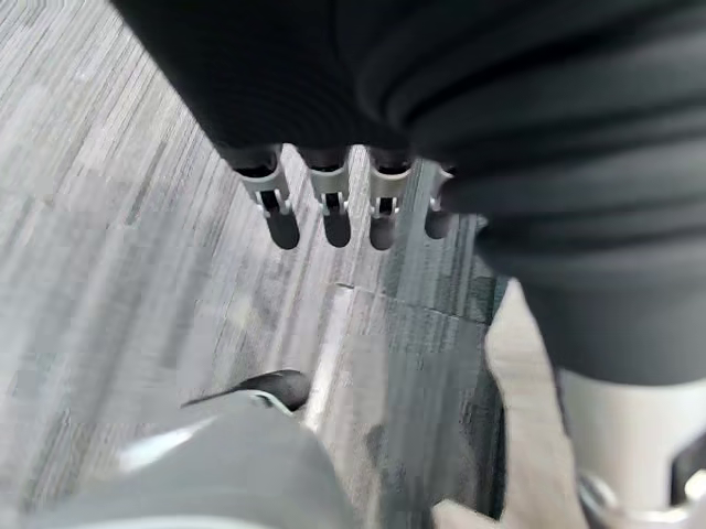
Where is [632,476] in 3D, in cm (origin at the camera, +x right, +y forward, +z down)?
(6.4, 7.8, 4.7)

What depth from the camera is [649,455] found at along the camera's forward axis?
7.5 cm

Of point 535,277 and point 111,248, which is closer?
point 535,277

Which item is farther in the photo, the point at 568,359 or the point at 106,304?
the point at 106,304

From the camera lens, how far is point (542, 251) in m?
0.06

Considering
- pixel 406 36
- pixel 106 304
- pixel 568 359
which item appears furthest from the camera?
pixel 106 304

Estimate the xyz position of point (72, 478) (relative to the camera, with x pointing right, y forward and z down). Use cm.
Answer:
(-36.9, 42.2, 26.0)

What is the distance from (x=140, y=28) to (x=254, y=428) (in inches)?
9.60

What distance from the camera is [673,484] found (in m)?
0.08

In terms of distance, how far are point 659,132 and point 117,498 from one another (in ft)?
0.71

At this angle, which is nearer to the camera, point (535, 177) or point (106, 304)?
point (535, 177)

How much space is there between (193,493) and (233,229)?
41.6cm

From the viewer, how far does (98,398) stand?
0.44 m

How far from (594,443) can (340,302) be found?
1.512ft

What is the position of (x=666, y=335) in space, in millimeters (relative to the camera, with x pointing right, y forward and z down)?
(54, 59, 11)

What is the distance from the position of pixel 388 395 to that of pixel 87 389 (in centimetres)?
41.3

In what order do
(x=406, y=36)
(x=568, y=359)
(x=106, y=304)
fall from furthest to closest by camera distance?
(x=106, y=304), (x=568, y=359), (x=406, y=36)

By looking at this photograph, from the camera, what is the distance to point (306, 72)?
65 mm

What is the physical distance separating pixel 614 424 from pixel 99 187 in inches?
24.72

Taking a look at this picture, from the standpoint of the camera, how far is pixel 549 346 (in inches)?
2.93

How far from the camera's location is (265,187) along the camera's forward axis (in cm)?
13.6

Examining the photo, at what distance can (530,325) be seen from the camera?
0.31 m

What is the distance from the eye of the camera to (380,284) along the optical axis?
1.803 ft
